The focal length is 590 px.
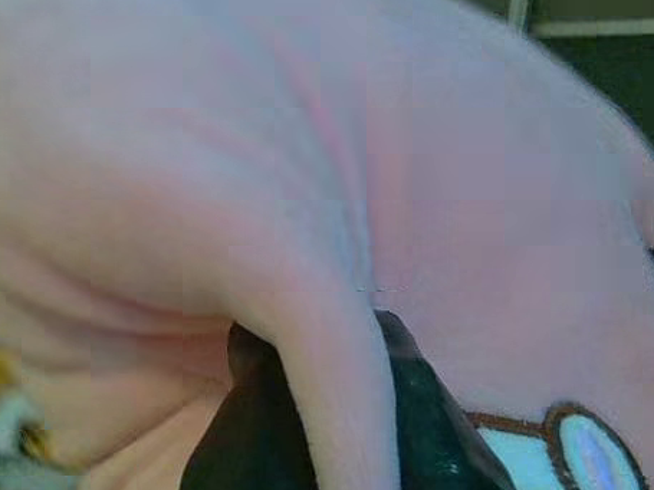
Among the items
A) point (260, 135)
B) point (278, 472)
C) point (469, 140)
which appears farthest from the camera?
point (469, 140)

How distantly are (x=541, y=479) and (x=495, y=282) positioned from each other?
42mm

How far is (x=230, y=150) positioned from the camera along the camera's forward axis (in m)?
0.087

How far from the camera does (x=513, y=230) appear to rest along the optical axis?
0.442 feet

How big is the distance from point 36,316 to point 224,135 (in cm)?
5.4

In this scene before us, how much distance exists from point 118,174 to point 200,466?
4.6 centimetres

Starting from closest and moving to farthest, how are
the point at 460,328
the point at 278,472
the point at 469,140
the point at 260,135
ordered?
the point at 278,472, the point at 260,135, the point at 460,328, the point at 469,140

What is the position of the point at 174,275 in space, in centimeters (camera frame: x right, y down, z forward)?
(-2.2, 0.5, 8.2)

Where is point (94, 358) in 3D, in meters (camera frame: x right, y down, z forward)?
(-0.046, 0.022, 0.108)

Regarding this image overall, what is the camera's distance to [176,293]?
0.086 m

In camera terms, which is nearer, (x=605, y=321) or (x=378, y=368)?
(x=378, y=368)

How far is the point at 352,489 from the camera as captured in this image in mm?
56

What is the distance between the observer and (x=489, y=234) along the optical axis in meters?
0.131

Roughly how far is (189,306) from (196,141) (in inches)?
1.00

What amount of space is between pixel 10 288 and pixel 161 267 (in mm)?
45

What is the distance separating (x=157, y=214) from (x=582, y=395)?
9.0cm

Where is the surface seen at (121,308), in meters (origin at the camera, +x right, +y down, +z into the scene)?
(-0.035, 0.011, 0.095)

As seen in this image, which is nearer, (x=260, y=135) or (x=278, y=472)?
(x=278, y=472)

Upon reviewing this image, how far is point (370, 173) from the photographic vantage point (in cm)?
11.9

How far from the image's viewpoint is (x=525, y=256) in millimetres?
133

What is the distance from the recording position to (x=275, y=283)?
0.068 metres

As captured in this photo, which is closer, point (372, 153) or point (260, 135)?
point (260, 135)

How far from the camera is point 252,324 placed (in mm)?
70
